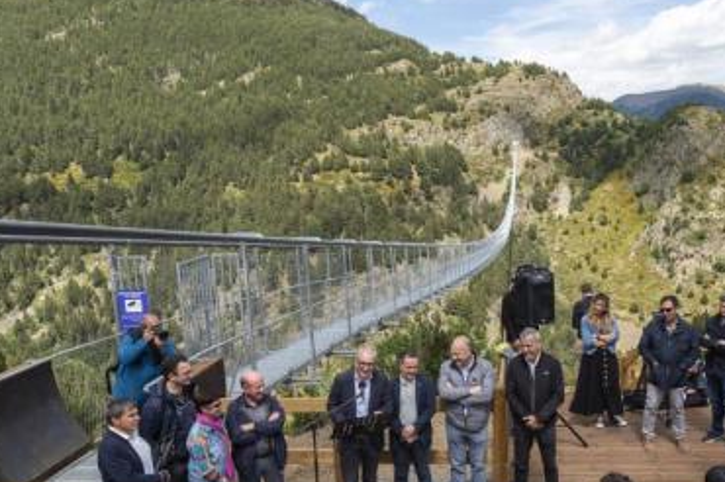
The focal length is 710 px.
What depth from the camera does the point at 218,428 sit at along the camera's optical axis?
17.8ft

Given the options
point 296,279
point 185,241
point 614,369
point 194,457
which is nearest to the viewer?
point 194,457

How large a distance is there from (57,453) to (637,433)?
236 inches

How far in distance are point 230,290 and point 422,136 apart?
6724 centimetres

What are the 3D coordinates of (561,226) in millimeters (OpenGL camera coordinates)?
(18040, 1336, -62086)

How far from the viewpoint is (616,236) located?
193 feet

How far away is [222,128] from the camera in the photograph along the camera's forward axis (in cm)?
7675

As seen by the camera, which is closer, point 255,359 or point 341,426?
point 341,426

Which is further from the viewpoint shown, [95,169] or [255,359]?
[95,169]

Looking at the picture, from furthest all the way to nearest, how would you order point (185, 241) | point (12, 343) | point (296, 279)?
point (12, 343) → point (296, 279) → point (185, 241)

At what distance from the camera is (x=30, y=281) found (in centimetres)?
1164

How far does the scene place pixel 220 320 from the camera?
26.1 feet

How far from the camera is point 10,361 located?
1472cm

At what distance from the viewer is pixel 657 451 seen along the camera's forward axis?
23.3 feet

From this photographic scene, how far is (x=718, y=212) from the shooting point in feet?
168

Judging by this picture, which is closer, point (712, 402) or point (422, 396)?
point (422, 396)

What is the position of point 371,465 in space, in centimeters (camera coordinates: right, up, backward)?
(9, -180, -566)

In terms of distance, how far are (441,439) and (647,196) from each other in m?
56.8

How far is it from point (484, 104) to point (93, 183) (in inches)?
1542

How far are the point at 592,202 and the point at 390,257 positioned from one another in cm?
5197

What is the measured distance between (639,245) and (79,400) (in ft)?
178

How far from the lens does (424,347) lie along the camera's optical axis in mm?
15471

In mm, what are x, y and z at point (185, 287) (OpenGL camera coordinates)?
(-1719, -471, -7399)
